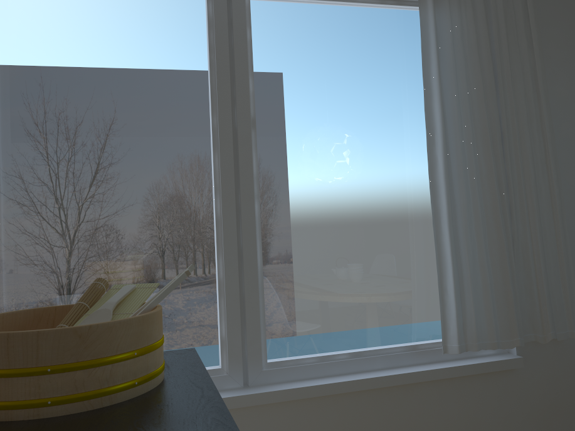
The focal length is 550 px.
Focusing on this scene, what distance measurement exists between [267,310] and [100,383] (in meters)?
1.67

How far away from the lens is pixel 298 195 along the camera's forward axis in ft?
8.73

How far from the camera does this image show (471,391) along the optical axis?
2753 millimetres

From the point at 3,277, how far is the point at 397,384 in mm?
1773

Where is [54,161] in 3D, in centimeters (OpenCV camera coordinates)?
(-100, -23, 238)

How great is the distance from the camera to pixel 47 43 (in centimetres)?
239

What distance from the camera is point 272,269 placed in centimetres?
261

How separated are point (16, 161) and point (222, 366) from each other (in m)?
1.25

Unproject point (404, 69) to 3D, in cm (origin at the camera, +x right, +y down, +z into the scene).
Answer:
(61, -76, 284)

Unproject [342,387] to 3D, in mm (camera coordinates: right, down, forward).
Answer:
(243, 762, 2531)

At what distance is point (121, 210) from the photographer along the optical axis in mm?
2447

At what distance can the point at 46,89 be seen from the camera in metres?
2.38

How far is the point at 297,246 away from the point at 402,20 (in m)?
1.32

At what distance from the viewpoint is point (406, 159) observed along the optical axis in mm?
2821

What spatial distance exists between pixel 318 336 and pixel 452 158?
1.09m

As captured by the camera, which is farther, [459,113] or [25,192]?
[459,113]

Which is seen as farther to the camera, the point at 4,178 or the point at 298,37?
the point at 298,37

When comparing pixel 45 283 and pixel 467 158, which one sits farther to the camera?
pixel 467 158

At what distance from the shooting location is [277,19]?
105 inches

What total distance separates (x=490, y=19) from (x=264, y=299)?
184 cm

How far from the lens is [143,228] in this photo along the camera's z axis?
8.10 ft
